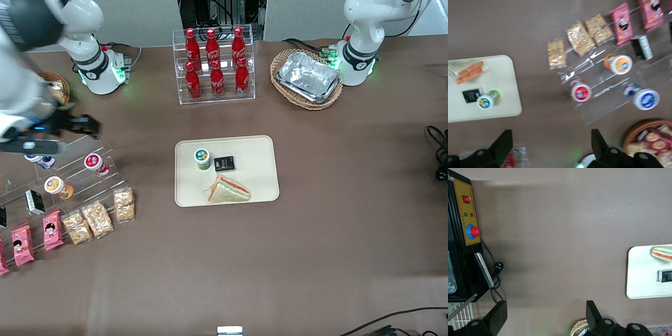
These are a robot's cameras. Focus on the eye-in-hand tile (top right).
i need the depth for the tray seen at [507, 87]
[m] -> about 0.574 m
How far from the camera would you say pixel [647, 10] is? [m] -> about 0.444 m
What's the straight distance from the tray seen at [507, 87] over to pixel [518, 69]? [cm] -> about 9.2 cm
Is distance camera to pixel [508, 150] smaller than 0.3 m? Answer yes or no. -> yes
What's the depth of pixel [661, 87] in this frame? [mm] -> about 589 mm
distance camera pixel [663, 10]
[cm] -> about 49.9 cm
